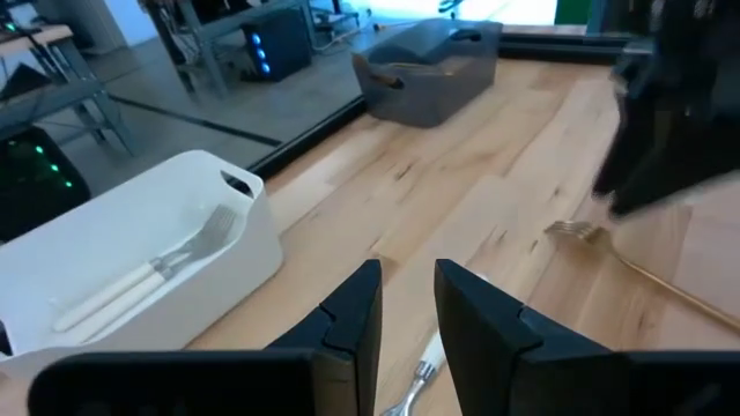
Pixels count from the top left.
What's the spatial distance between point [13, 257] and point [384, 391] (m)?
About 0.31 m
what depth is point [208, 19] at
(Unit: m)
About 2.96 m
Guess how far point [320, 289] is from the lens. (Unit: m)
About 0.31 m
From the viewpoint of this shot, is point [372, 312] under 0.17 m away? True or false?
True
Say how far point [320, 289] is from point [372, 312]. (Unit: m)
About 0.25 m
Looking at this photo, what's the depth of point [523, 102] (m)?
About 0.50 m
What's the depth of point [29, 141] in this frame (m)?
About 2.00 m
Quick one: depth of point [384, 391] (m)?
About 0.24 m
